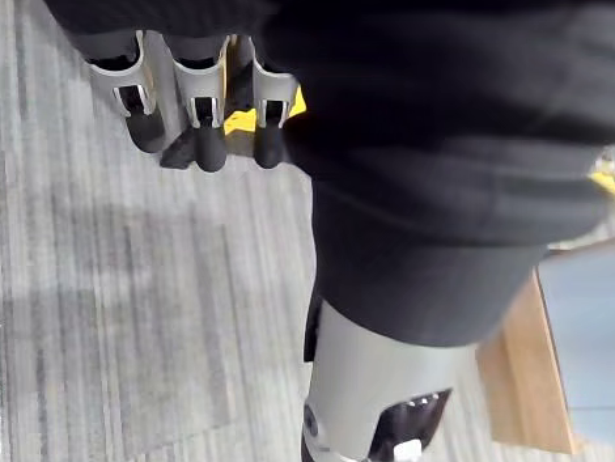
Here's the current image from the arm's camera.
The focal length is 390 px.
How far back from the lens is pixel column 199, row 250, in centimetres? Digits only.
69.6

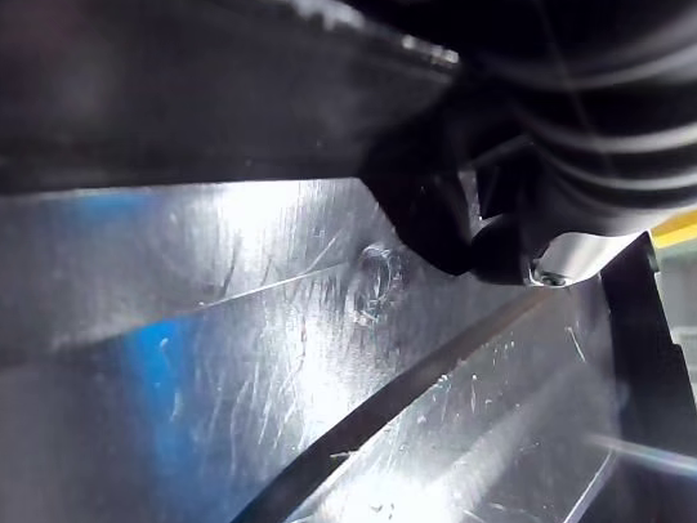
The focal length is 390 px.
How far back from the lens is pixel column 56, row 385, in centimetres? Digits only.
5.8

